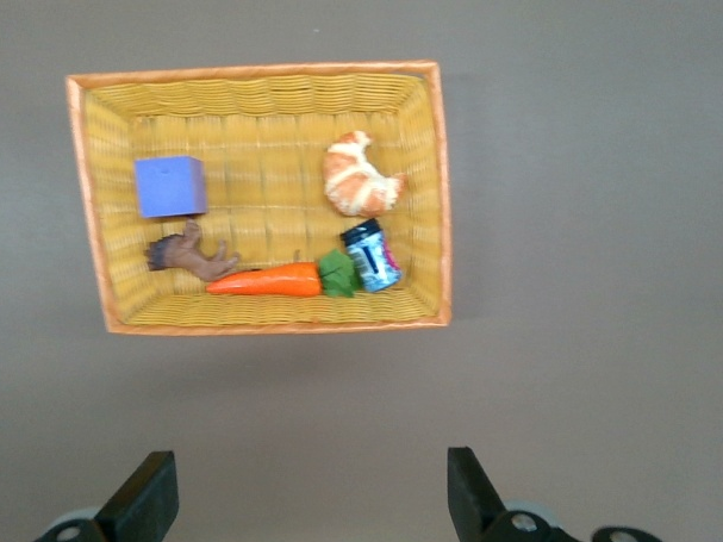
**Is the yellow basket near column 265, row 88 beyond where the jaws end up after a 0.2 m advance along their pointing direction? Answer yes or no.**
yes

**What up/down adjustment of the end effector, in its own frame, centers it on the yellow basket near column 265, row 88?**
You'd move 0.234 m up.

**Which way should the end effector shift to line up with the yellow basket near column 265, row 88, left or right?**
Left, that's it.

